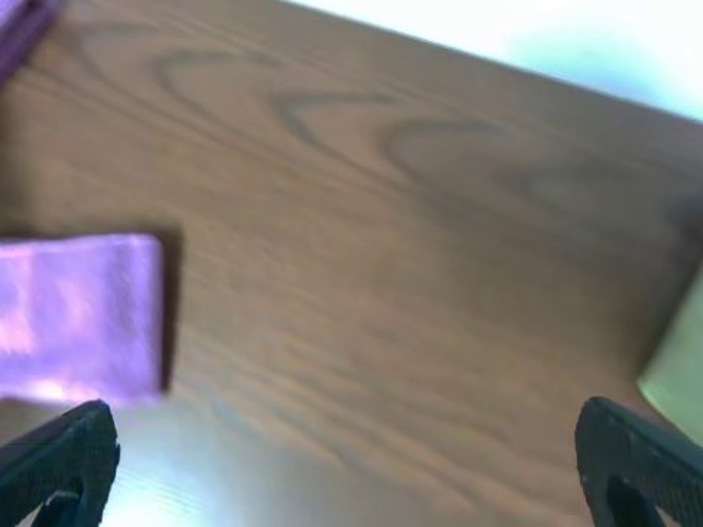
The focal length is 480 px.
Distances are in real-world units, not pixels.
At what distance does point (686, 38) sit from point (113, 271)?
443mm

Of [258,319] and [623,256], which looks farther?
[623,256]

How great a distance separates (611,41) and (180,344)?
40.2cm

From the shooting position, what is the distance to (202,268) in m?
0.355

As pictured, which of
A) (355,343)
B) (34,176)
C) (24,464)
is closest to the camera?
(24,464)

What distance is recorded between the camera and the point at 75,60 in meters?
0.397

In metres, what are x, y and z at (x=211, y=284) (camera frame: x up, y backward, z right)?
(-0.016, -0.352, -0.105)

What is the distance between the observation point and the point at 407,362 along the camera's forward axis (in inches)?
13.54

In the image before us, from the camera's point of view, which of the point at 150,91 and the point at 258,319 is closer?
the point at 258,319

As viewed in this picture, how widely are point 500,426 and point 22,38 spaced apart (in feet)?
1.598

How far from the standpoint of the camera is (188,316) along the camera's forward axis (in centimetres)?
34.5

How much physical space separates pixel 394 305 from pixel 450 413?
0.085 metres

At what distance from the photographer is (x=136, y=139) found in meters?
0.380

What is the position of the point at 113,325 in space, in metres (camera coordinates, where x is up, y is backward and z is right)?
(-0.041, -0.308, -0.157)

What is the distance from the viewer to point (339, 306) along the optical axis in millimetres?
352

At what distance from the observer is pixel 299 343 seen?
1.128 ft

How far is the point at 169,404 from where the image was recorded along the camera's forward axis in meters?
0.329
